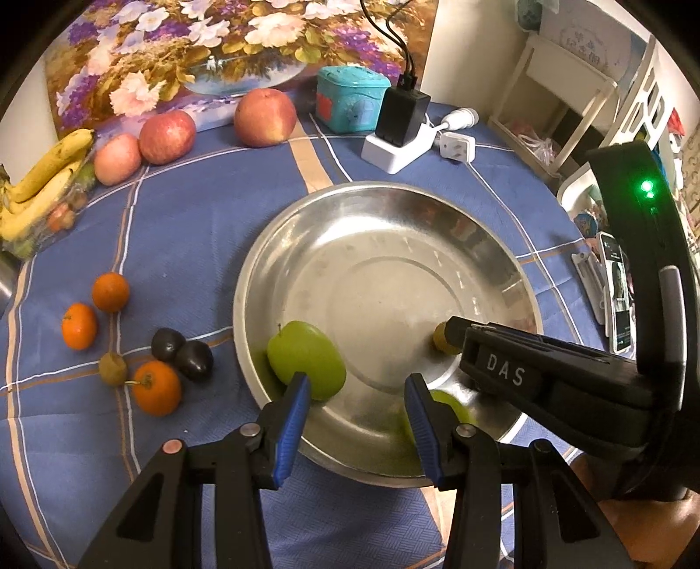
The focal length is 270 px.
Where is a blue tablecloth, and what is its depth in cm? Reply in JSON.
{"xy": [197, 228], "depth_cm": 20.5}
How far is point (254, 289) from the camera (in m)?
0.166
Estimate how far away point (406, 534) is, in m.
0.133
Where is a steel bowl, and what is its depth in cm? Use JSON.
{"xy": [306, 228], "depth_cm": 20.2}
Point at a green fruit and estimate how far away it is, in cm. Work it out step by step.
Pixel: (306, 358)
Endpoints: (277, 332), (338, 392)
Size in pixels = √((338 - 277)² + (392 - 332)²) = 86 px
True size ≈ 5.0 cm
Distance = focal length × true size / size in pixels = 270 × 5.0 / 86 = 15.7 cm
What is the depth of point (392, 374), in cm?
18.5
